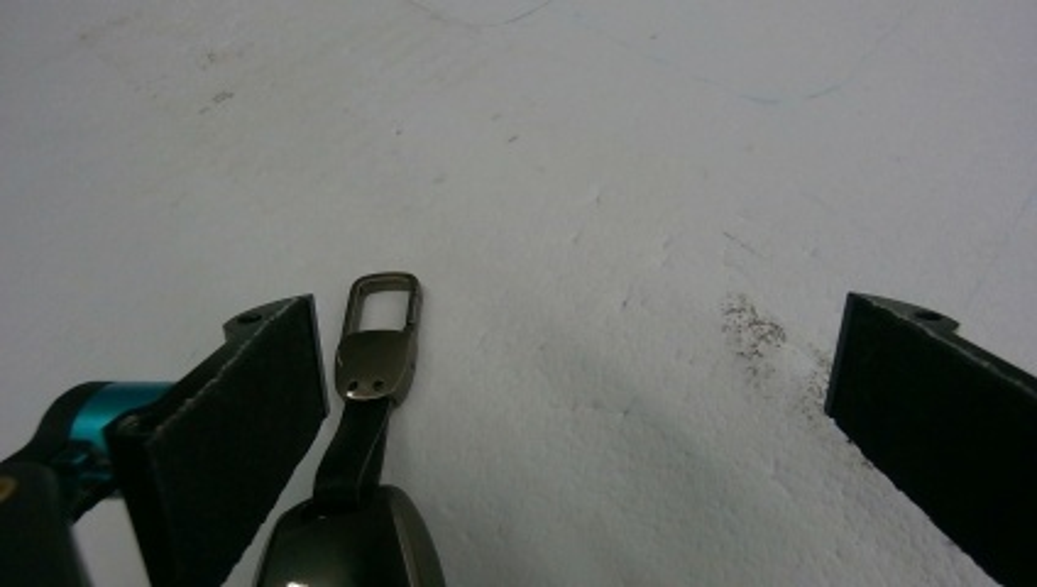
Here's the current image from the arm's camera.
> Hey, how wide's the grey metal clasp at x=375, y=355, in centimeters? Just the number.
2.1
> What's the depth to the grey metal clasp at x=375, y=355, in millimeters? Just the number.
143
